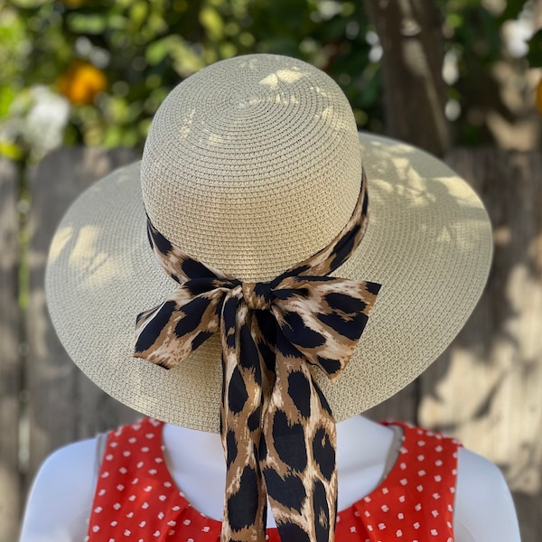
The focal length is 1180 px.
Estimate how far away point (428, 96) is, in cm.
126.2
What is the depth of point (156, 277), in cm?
101.5
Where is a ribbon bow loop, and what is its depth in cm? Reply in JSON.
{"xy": [324, 317], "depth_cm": 90.7}
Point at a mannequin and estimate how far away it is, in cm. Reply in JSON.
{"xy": [208, 484], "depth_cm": 100.9}
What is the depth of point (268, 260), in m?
0.933
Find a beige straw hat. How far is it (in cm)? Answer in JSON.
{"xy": [263, 221], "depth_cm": 91.1}
